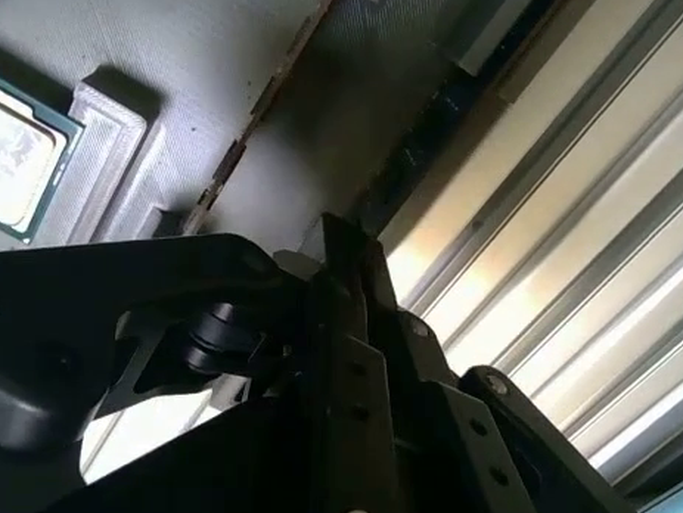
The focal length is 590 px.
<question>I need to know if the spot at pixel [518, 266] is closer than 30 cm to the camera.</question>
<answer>Yes.</answer>
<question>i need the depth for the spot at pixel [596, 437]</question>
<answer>Roughly 21.5 cm.</answer>
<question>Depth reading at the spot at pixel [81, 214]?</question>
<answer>Roughly 14.7 cm.</answer>
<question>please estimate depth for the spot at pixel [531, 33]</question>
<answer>Roughly 12.6 cm.</answer>
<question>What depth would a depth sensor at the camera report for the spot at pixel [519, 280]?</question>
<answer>Roughly 18.2 cm.</answer>
